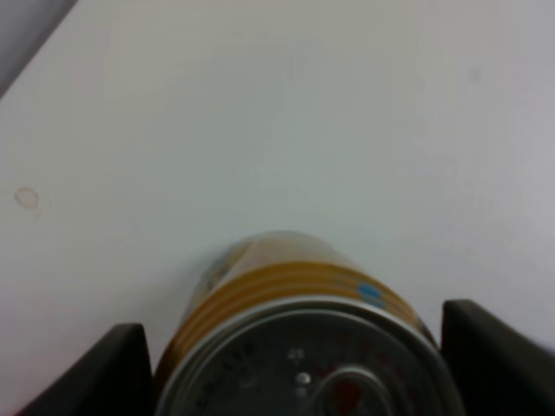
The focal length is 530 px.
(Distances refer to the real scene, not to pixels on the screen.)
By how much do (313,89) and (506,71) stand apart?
0.230 ft

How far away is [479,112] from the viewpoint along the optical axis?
194 millimetres

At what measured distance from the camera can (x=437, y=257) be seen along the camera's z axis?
0.637 feet

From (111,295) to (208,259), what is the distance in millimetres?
37

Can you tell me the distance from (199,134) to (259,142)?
0.022m

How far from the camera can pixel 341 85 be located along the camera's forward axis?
193 mm

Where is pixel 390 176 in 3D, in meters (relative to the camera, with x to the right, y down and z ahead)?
(0.042, -0.010, 0.194)

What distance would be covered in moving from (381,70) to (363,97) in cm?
1.2

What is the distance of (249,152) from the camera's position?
0.192 m

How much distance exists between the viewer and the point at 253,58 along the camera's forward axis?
0.192 m

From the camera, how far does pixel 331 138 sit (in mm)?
193

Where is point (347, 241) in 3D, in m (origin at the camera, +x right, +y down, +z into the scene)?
(0.026, 0.013, 0.194)

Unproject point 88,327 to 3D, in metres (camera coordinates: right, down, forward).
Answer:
(-0.067, 0.044, 0.189)

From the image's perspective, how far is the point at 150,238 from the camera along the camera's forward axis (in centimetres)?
19.1

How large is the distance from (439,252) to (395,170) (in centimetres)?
3.4

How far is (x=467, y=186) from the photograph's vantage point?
0.645 ft

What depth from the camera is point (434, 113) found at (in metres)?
0.194

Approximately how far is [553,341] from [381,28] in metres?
0.127
